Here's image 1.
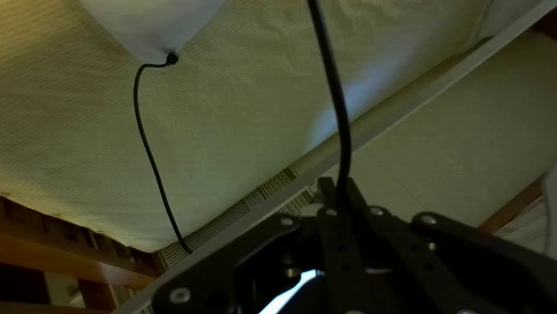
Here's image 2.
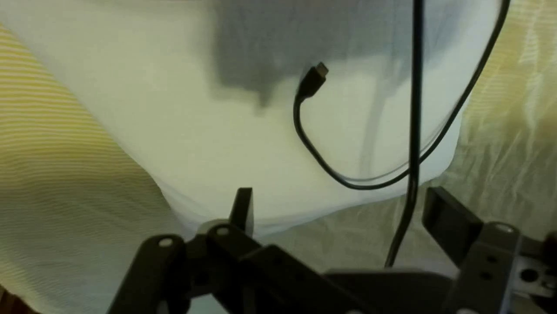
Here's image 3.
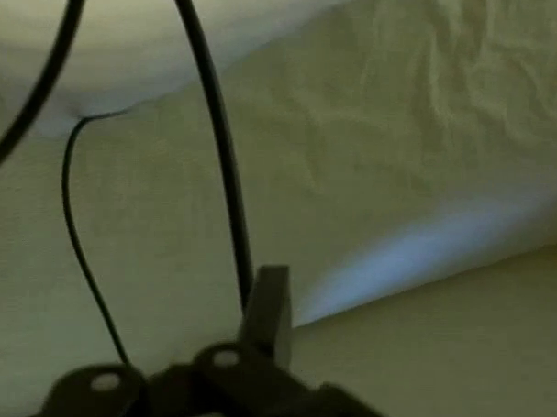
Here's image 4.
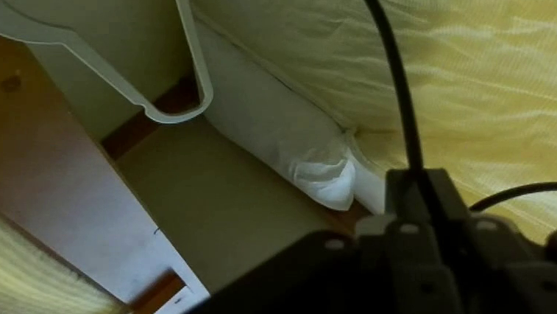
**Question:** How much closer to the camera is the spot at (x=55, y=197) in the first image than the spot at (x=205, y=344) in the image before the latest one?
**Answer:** 59.8 cm

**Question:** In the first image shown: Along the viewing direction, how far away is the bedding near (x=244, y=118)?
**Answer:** 91.6 cm

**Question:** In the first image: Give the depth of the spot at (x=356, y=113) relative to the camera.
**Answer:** 126.6 cm

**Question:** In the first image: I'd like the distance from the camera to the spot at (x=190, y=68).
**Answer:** 68.0 cm

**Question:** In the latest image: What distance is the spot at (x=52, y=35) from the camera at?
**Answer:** 36.5 cm

